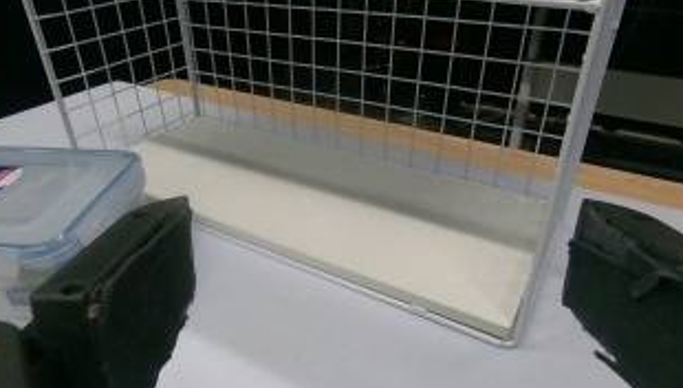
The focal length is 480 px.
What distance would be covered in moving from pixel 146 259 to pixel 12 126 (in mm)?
614

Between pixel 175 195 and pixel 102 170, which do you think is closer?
pixel 102 170

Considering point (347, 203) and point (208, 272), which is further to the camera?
point (347, 203)

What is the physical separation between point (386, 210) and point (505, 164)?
165 mm

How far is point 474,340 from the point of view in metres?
0.29

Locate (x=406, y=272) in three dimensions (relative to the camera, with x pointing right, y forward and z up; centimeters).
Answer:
(4.3, 31.9, -5.2)

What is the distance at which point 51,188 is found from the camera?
30.5 centimetres

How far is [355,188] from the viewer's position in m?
0.41

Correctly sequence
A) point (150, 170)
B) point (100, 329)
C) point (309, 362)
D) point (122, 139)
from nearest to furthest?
point (100, 329) → point (309, 362) → point (150, 170) → point (122, 139)

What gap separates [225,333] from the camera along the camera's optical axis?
288 mm

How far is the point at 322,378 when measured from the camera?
26.1 cm

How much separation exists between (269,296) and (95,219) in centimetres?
11.8

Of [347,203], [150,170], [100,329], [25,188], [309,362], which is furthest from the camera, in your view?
[150,170]

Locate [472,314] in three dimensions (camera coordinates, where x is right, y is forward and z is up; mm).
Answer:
(78, 286, -72)

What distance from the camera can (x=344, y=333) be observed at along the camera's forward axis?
289 millimetres

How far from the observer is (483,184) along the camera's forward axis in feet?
1.36

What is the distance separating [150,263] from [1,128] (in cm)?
61.5

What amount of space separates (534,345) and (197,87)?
44.2cm

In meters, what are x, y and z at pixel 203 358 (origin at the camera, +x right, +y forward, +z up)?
(-0.079, 0.271, -0.094)

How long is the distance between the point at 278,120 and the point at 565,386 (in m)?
0.41

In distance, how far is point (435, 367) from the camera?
0.880ft

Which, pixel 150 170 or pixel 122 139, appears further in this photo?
pixel 122 139

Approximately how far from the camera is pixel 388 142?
524 mm
